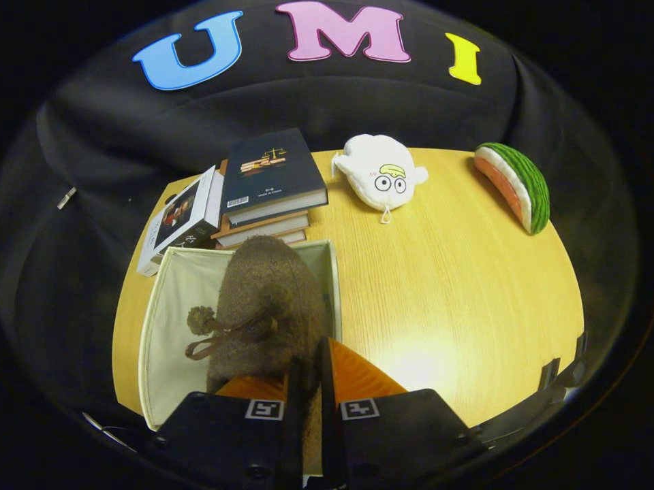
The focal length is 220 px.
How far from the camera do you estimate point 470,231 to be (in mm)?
405

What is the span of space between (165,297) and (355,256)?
0.30 m

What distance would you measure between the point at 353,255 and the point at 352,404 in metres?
0.33

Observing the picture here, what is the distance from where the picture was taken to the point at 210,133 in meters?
0.52

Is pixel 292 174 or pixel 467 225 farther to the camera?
pixel 467 225

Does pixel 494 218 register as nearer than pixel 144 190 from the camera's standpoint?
Yes

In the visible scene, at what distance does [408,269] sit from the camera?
37.0 cm

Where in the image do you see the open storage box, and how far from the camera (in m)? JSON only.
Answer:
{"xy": [172, 320], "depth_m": 0.202}

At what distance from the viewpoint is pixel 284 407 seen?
2.44 inches

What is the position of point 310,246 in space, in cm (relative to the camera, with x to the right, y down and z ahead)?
(-1.5, 0.2, 20.4)

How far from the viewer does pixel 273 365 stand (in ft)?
0.34

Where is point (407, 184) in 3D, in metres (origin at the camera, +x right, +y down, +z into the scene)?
(0.154, -0.133, 0.391)

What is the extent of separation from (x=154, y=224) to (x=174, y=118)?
1.217 ft

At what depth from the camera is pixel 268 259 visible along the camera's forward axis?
158 mm

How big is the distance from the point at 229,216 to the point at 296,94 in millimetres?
466

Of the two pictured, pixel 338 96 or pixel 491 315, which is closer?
pixel 491 315

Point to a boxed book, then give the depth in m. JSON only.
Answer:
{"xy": [182, 218], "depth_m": 0.354}

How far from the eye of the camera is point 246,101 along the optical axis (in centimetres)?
46.9

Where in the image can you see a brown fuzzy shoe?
[270, 306]

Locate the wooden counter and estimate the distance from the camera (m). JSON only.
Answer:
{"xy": [451, 292], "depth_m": 0.335}

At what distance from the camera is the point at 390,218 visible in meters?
0.44

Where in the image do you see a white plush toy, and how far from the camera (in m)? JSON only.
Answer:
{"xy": [383, 177], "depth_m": 0.379}

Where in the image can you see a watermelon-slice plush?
(516, 187)
